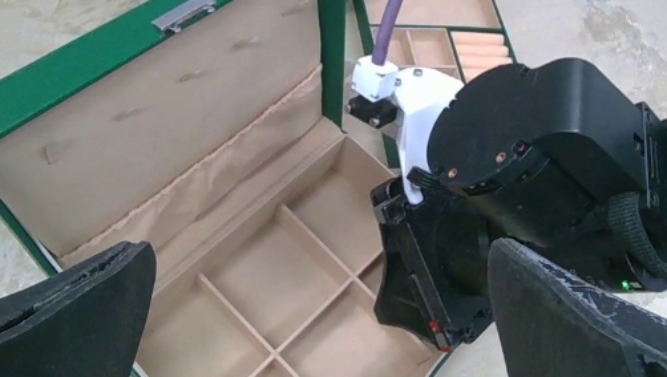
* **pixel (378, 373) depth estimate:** 42.7 centimeters
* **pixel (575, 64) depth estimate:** 19.6 centimeters
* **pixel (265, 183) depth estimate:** 41.4 centimeters
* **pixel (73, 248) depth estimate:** 31.4 centimeters
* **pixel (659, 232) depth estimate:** 20.8 centimeters
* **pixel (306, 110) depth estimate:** 42.1 centimeters
